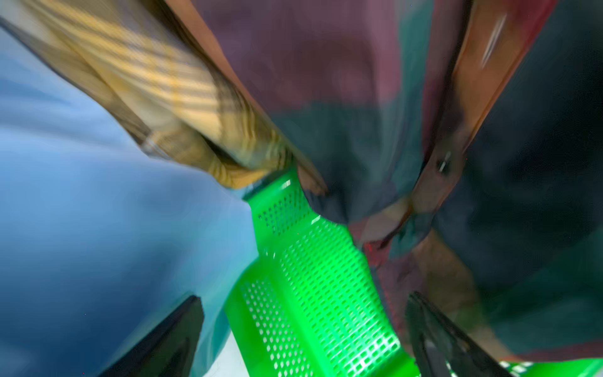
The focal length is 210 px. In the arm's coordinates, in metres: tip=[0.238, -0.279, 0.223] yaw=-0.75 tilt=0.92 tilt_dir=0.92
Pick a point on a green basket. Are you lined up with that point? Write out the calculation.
Green basket: pixel (311, 325)
Where the gripper would land if it went straight down: (320, 296)
Offset right in the image ≈ -0.015 m
Offset up in the image ≈ -0.033 m
Image right, in the arm's axes = (cos(yaw), sin(yaw)) = (cos(-0.75), sin(-0.75)) = (0.732, -0.682)
Image up, in the arm's axes = (-sin(yaw), cos(yaw)) = (0.682, 0.732)
Move = offset right · image right + offset up · image up = -0.015 · (0.732, -0.682) + (-0.033) · (0.682, 0.732) = (-0.033, -0.014) m
New position = tip + move = (0.238, -0.279) + (-0.033, -0.014) = (0.205, -0.293) m
Distance to move = √((-0.033)² + (-0.014)²) = 0.036 m
Lined up (within 0.02 m)? 0.036 ≥ 0.02, so no
